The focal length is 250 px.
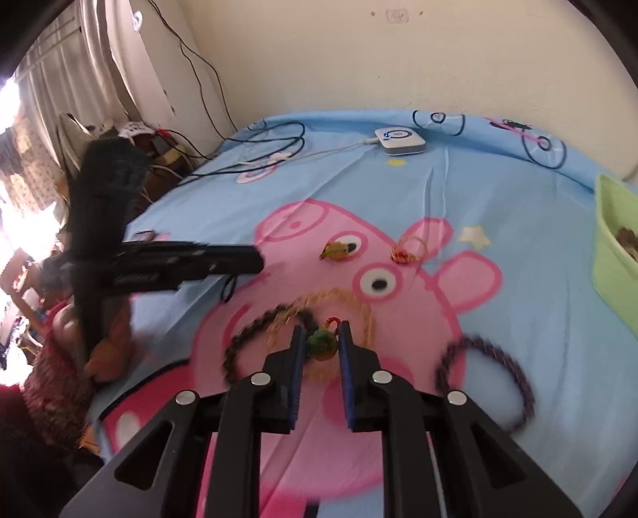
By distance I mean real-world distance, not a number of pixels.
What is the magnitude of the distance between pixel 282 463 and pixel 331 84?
51.4 cm

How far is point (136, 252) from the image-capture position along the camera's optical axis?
129 mm

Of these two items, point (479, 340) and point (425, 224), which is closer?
point (479, 340)

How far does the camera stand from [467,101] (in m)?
0.238

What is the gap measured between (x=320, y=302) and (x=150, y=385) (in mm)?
159

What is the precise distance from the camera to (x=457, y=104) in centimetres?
25.4

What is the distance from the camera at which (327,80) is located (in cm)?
35.1

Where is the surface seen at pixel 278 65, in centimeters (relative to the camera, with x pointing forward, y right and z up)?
(37.2, -8.9, 43.1)

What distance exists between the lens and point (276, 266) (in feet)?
0.648

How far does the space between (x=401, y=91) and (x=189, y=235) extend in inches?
14.87

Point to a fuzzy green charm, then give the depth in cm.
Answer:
(321,343), 11.8 cm

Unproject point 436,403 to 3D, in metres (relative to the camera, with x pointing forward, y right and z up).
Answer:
(0.066, 0.038, -0.043)

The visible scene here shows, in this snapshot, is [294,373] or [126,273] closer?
[294,373]

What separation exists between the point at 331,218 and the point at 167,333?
0.182 m

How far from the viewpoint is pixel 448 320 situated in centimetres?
12.9

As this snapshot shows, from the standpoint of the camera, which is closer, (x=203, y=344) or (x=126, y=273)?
(x=126, y=273)

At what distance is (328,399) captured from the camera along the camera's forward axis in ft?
0.391

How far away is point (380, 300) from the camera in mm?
152
